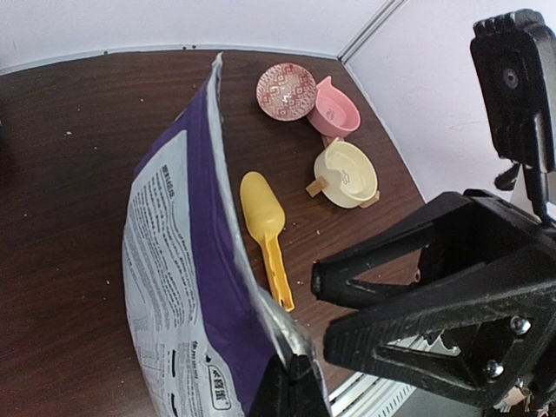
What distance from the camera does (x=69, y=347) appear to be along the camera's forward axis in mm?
261

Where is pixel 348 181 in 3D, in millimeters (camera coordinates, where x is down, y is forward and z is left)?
(-70, 560, -123)

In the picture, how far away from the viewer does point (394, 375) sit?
0.086 meters

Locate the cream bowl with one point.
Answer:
(346, 174)

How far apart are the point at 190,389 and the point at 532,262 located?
0.152 metres

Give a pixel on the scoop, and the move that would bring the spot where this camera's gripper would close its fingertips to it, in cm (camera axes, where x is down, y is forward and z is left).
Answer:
[265,228], offset (-3.6, 33.2, 3.1)

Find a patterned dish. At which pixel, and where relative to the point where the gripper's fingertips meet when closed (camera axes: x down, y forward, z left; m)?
(287, 89), offset (-0.312, 0.465, -0.002)

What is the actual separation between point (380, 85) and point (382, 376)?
0.873m

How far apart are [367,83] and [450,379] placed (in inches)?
35.25

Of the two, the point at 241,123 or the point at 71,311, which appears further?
the point at 241,123

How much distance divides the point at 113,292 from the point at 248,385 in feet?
0.981

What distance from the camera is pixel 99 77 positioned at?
0.404 meters

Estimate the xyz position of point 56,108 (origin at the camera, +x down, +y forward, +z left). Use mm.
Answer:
(-175, 348, 370)

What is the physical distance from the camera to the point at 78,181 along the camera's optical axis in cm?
33.8

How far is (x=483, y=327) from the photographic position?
0.286 ft

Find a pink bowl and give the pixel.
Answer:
[334, 112]

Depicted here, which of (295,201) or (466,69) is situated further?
(466,69)

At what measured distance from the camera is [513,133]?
8.9cm

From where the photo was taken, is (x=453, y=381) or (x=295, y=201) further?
(x=295, y=201)

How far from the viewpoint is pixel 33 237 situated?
28.1 cm

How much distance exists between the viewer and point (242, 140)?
50.4 cm
